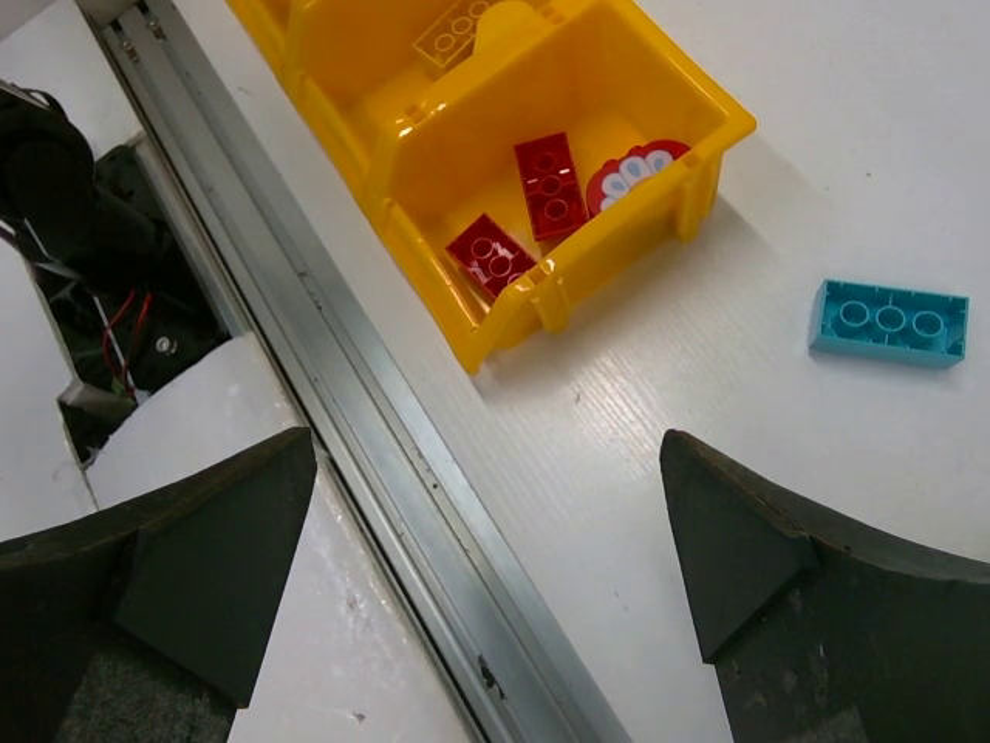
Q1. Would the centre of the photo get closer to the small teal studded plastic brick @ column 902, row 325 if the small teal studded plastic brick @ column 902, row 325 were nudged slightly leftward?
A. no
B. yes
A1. B

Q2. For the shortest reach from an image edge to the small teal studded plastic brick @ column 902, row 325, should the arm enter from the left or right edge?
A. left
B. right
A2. B

